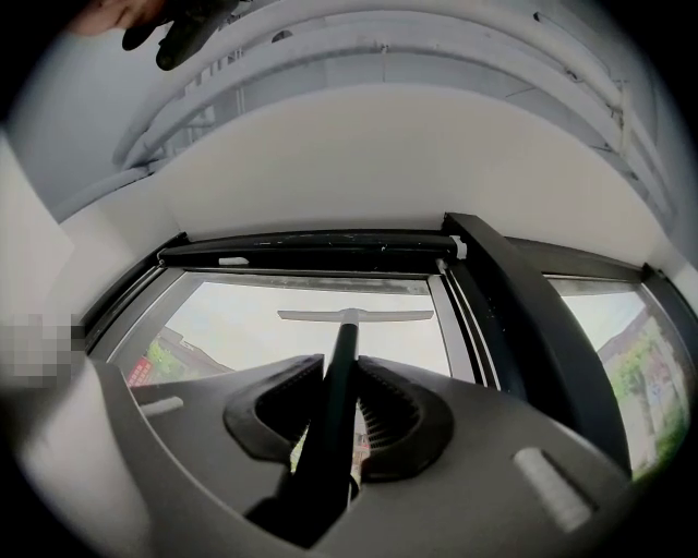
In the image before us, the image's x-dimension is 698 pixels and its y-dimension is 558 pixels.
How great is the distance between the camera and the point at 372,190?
0.314 m

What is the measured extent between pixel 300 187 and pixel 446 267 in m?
0.329

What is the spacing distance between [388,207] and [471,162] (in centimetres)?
19.4

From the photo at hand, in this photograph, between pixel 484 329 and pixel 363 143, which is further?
pixel 363 143

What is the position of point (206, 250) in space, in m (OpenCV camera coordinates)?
(-0.323, -0.060, 0.311)

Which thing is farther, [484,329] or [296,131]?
[296,131]

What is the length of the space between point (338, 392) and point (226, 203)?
51.6 cm

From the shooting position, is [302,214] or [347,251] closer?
[347,251]

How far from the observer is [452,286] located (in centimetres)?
20.7

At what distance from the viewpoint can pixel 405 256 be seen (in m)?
0.246

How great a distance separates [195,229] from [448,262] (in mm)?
738

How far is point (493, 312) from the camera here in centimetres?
14.9

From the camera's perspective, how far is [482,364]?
0.121 meters

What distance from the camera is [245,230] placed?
1.390 ft

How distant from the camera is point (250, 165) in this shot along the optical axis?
306 millimetres

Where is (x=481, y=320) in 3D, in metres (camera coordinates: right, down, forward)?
(0.145, 0.048, 0.146)

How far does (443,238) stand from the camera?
239 mm

